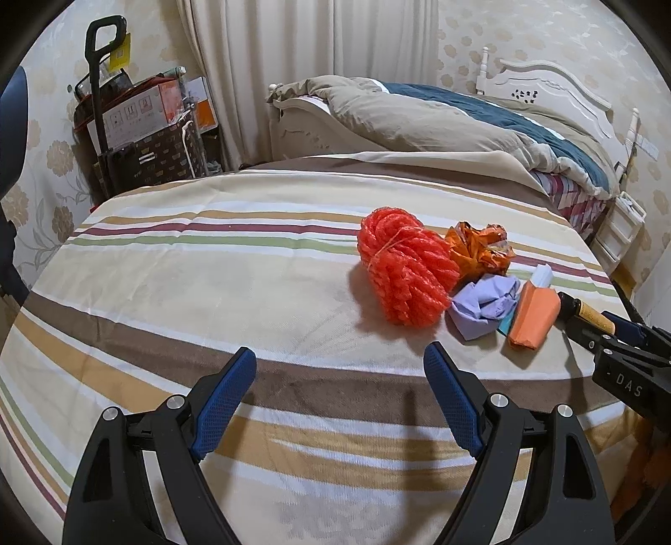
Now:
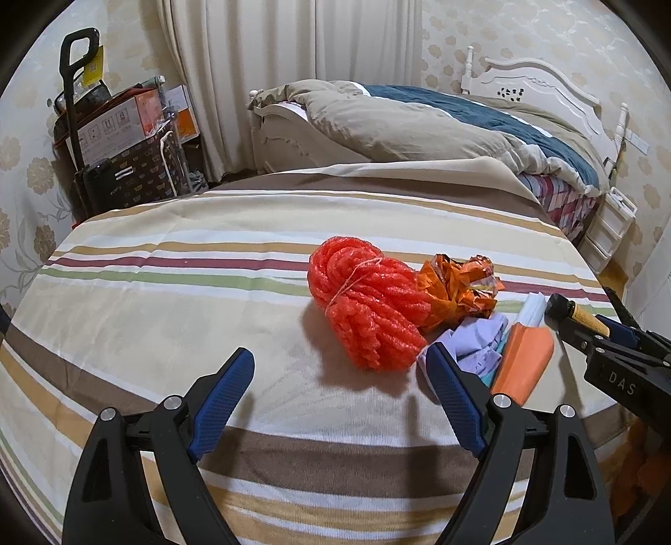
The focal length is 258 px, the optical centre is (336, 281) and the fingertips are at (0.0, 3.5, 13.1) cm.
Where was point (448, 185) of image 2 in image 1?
[465, 174]
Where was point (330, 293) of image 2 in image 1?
[375, 249]
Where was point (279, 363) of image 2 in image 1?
[324, 306]
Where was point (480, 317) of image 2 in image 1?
[497, 274]
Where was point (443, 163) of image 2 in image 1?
[461, 154]
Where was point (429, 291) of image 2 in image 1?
[454, 249]
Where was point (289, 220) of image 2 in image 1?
[325, 195]
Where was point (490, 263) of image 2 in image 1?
[503, 230]
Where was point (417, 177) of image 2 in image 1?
[437, 165]
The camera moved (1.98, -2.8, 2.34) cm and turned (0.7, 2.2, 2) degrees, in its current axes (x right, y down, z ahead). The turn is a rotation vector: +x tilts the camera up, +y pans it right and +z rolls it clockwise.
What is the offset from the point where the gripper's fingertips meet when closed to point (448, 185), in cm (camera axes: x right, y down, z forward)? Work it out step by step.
Match in image 1: (465, 174)
Lens distortion: too large to triangulate
Estimated depth ≈ 27.0 cm
Right of the camera ≈ 13.2 cm
Down from the camera ≈ -11.4 cm
Offset = (right, down, depth) - fingertips = (13.2, -11.4, 27.0) - (0.0, 3.5, 13.1) = (13.2, -14.9, 13.9) cm
Between the fingers? no
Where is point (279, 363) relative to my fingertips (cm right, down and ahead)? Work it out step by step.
Match in image 1: (324, 306)
Lens distortion: too large to triangulate
Estimated depth ≈ 13.8 cm
Right of the camera ≈ -3.2 cm
Down from the camera ≈ 4.6 cm
Offset = (right, down, depth) - fingertips = (-3.2, 4.6, 13.8) - (0.0, 3.5, 13.1) = (-3.2, 1.1, 0.7) cm
Between the fingers? maybe
